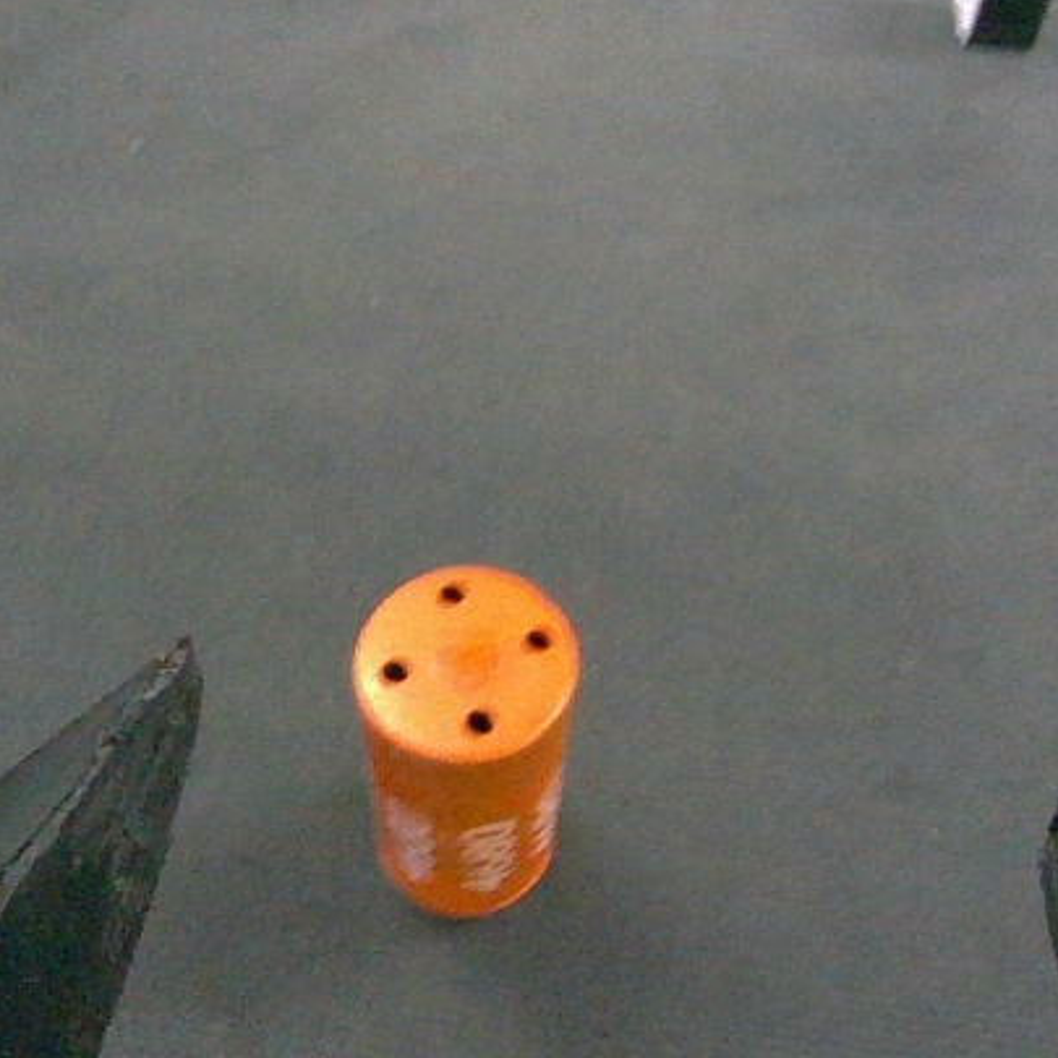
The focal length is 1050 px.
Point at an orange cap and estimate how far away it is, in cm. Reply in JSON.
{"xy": [463, 667], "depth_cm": 20.8}
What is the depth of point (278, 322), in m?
0.418
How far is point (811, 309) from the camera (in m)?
0.441
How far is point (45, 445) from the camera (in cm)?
36.1
